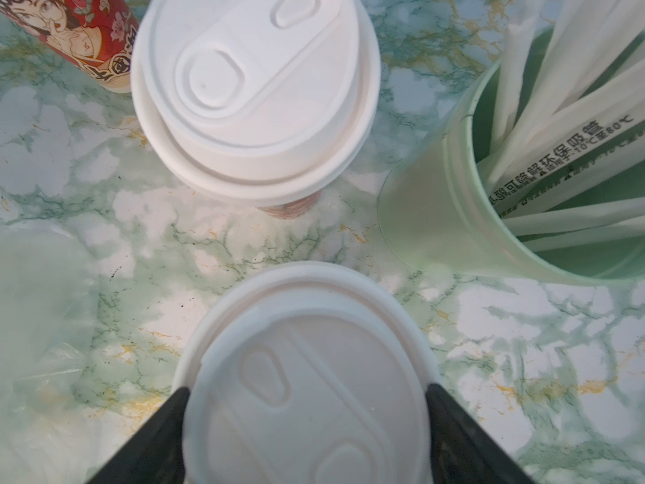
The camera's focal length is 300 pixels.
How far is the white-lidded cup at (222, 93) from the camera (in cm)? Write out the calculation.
Physical span ≈ 8.4 cm
Edges: (132, 93), (378, 93)
Apparent span = 378 − 132 = 246 px
Distance from the camera = focal length × physical span ÷ apparent span = 300 × 8.4 ÷ 246 = 10.2 cm
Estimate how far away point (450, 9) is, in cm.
29.7
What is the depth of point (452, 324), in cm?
26.6
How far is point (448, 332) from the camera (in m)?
0.265
